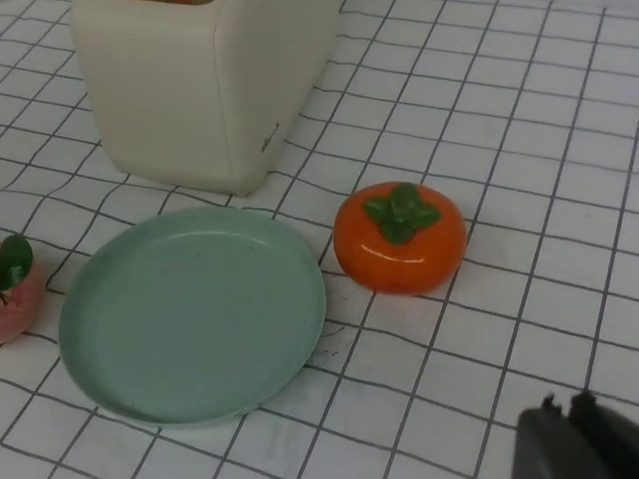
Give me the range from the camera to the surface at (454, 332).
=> about 21.1 in
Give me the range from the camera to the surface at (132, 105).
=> about 22.3 in
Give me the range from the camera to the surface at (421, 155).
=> about 25.7 in
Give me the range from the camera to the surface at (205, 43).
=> about 20.0 in
